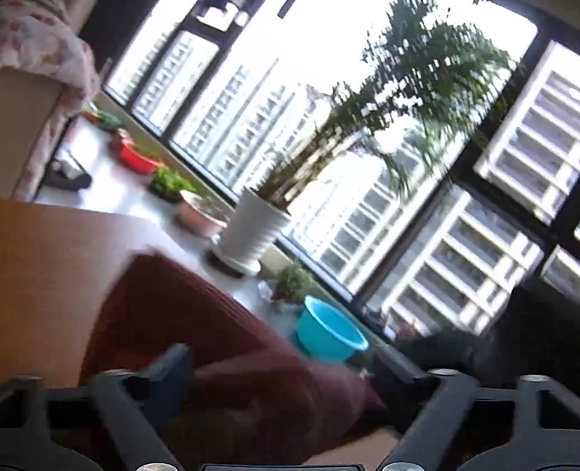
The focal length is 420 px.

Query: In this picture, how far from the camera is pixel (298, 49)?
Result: approximately 2.57 meters
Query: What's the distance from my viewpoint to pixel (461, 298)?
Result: approximately 2.13 meters
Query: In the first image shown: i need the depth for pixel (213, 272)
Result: approximately 2.03 meters
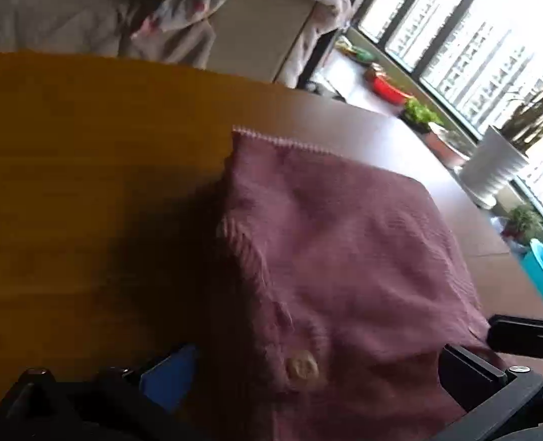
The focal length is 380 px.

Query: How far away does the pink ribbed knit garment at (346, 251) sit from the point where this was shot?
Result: approximately 0.18 meters
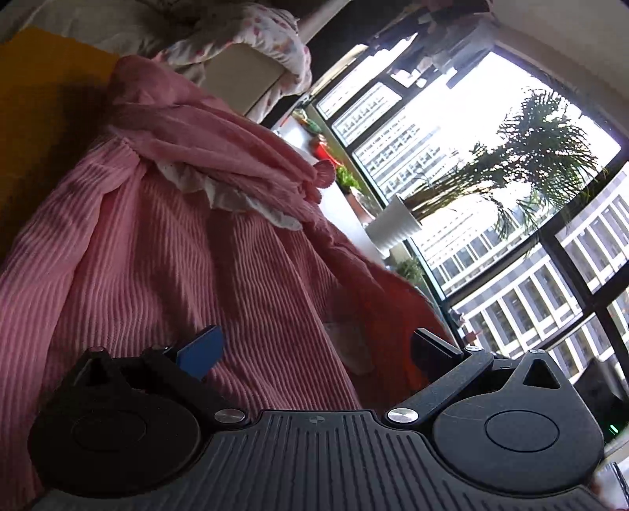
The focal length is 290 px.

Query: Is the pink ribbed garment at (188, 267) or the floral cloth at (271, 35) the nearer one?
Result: the pink ribbed garment
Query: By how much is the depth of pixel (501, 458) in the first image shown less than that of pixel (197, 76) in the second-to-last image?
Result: 0.30 meters
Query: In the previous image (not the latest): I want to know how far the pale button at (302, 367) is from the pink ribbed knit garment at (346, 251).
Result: approximately 0.06 meters
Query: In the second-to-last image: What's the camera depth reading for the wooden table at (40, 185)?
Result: approximately 0.19 meters
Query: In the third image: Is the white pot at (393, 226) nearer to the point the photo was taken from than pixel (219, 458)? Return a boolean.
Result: false
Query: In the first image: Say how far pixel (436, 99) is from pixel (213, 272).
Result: approximately 1.45 meters
